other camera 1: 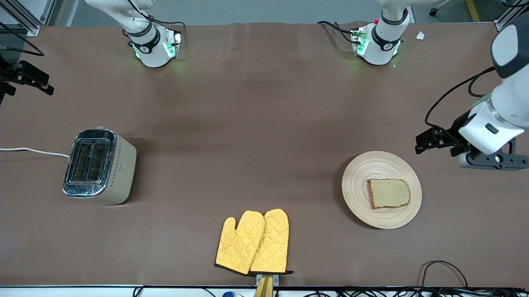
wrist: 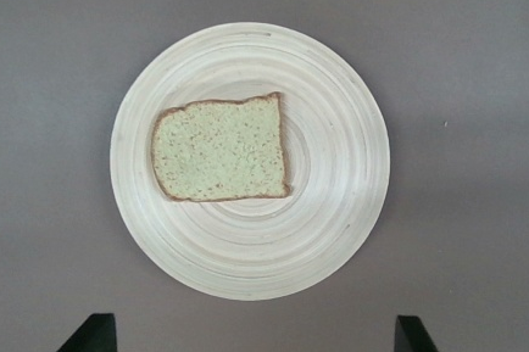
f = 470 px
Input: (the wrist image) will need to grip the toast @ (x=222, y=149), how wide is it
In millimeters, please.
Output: about 142 millimetres
